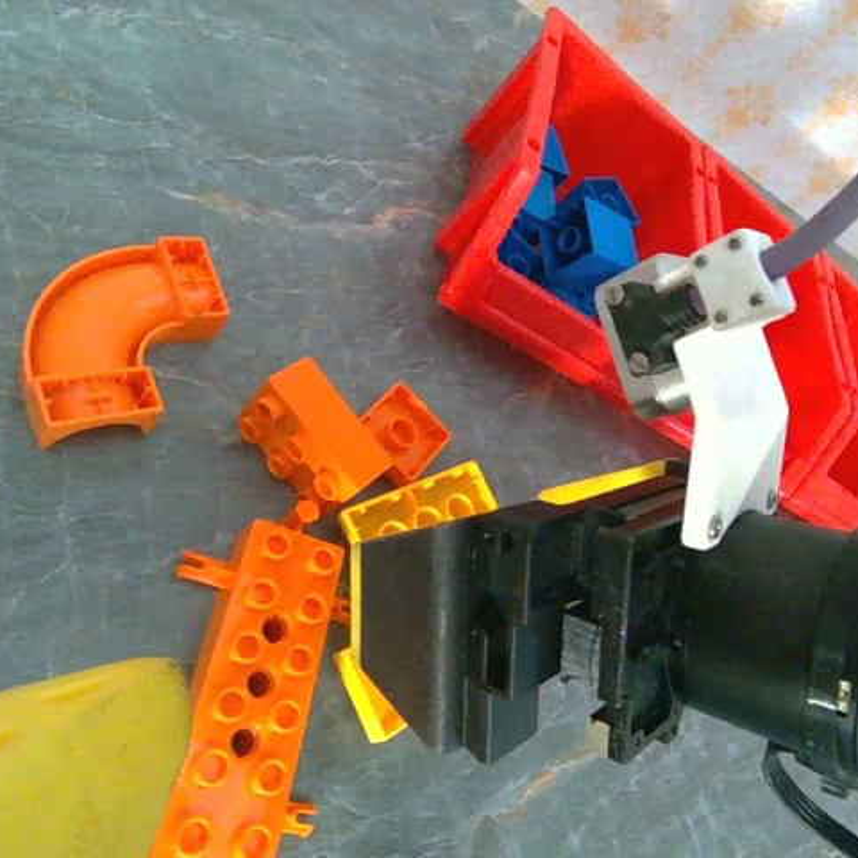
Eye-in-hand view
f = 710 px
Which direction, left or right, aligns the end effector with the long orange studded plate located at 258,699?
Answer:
left
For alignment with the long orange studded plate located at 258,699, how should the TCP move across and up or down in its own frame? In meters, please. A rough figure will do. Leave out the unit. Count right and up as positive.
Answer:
[-0.08, -0.08]
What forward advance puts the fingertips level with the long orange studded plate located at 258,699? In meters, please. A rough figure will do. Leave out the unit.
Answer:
0.08
